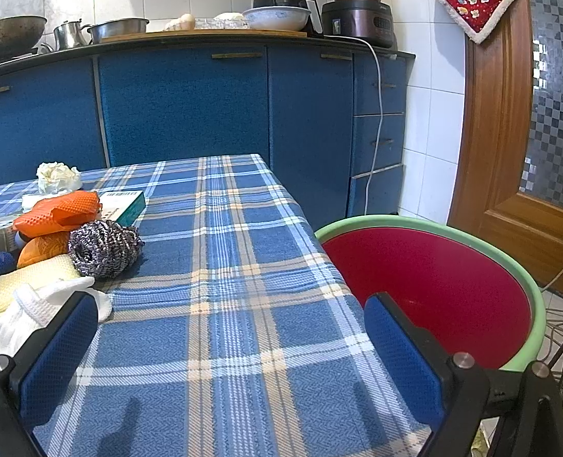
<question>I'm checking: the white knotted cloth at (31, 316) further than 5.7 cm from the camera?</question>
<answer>Yes</answer>
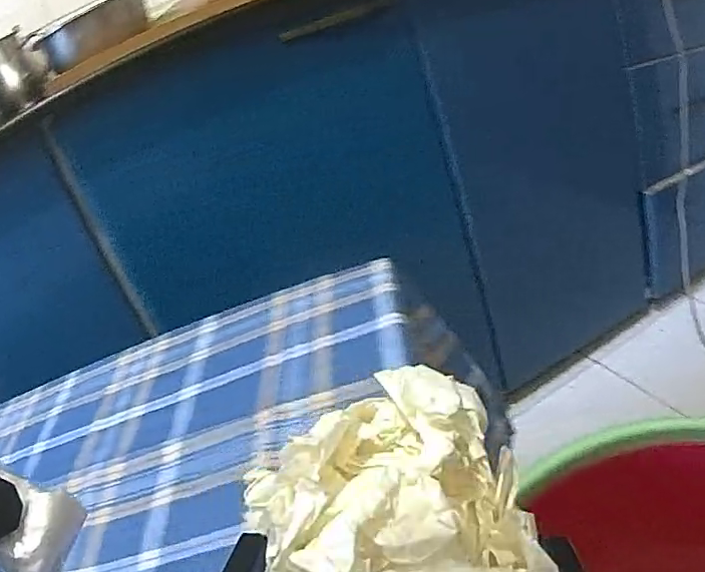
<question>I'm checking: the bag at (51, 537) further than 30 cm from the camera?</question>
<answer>No</answer>
